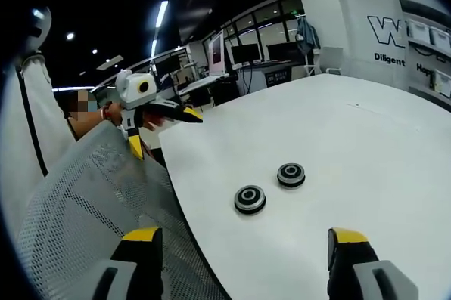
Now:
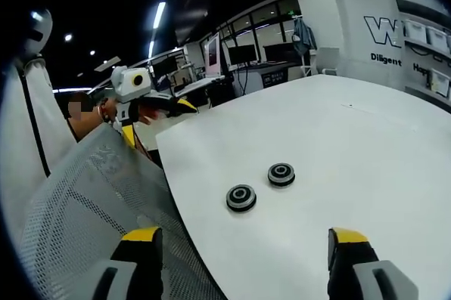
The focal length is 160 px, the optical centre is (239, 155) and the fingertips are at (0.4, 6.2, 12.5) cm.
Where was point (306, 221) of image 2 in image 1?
[317, 223]
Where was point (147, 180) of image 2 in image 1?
[150, 180]
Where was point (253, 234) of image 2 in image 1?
[261, 236]
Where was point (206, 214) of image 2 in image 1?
[212, 217]
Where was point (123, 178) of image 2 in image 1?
[125, 177]
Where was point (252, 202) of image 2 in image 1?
[261, 204]
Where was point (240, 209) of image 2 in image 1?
[249, 211]
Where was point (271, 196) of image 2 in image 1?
[281, 197]
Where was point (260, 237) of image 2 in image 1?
[270, 240]
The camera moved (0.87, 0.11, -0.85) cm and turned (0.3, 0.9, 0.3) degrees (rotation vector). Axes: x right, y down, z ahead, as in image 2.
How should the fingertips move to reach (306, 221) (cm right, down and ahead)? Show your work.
Same point in image 1: (317, 223)
Lens distortion: too large to triangulate
Estimated depth ≈ 18.1 cm
Right of the camera ≈ 8.6 cm
Down from the camera ≈ 8.6 cm
Offset = (right, down, depth) − fingertips = (8.6, 8.6, 18.1) − (0.4, 6.2, 12.5) = (8.2, 2.4, 5.6) cm
Would the fingertips close on that exact spot? no
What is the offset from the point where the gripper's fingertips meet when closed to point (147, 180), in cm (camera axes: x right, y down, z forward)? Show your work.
Same point in image 1: (150, 180)
Lens distortion: too large to triangulate
Estimated depth ≈ 28.9 cm
Right of the camera ≈ -18.9 cm
Down from the camera ≈ 5.3 cm
Offset = (right, down, depth) − fingertips = (-18.9, 5.3, 28.9) − (0.4, 6.2, 12.5) = (-19.3, -0.9, 16.4) cm
Would the fingertips close on that exact spot? no
